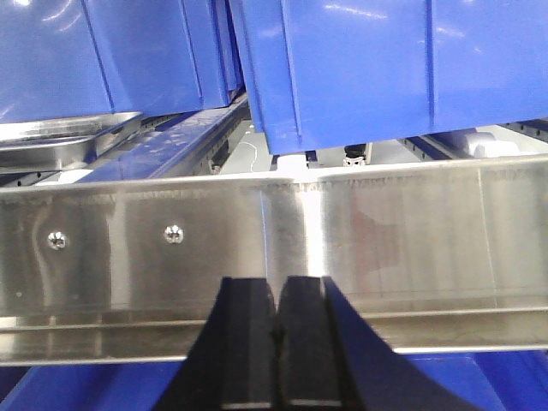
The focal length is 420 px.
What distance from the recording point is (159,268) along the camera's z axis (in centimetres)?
21.9

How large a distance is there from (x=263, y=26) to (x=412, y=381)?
0.284 meters

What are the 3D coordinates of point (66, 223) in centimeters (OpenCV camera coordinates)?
(-10.3, 1.6, 21.2)

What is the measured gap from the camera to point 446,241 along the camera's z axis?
7.80 inches

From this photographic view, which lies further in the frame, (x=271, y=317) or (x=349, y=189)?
(x=349, y=189)

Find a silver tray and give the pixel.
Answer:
[60, 138]

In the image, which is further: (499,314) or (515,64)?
(515,64)

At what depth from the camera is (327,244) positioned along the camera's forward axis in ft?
0.686

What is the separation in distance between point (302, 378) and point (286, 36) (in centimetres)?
27.4

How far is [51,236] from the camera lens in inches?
8.34

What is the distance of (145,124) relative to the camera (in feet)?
1.653

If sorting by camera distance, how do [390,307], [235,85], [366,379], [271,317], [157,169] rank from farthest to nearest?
[235,85], [157,169], [390,307], [271,317], [366,379]

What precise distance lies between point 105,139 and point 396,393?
37.5 cm

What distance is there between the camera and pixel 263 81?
32.3 cm

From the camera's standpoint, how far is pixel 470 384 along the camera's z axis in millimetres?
782

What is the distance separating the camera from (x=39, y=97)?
0.491 m

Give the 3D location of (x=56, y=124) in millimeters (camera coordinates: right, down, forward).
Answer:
(-254, -78, 500)

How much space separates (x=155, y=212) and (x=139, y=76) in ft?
1.054
